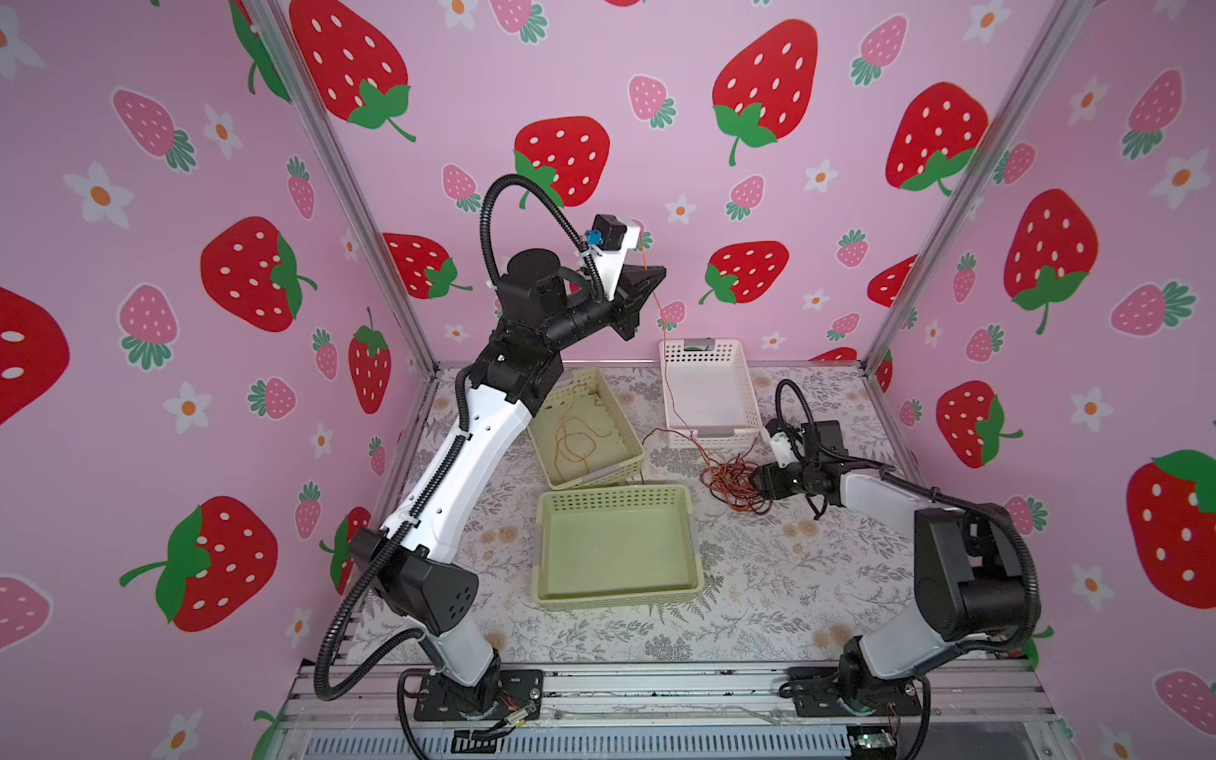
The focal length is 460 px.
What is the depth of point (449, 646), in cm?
54.8
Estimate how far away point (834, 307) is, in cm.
114.3
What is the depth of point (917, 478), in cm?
106.9
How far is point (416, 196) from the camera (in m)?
0.924
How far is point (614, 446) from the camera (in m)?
1.071
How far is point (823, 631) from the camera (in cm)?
81.9
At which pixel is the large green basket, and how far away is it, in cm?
(596, 546), 91.7 cm
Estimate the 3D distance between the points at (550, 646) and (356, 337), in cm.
71.2
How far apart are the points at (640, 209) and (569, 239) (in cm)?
51.2
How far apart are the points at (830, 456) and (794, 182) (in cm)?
54.8
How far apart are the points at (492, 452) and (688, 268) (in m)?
0.738
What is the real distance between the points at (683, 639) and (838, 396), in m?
0.714
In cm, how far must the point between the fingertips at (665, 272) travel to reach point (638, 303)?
9.6
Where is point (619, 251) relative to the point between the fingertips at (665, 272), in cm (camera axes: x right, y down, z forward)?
-6.1, 0.4, -9.4
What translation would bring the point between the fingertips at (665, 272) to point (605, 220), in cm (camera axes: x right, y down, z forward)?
-7.5, -2.1, -11.8
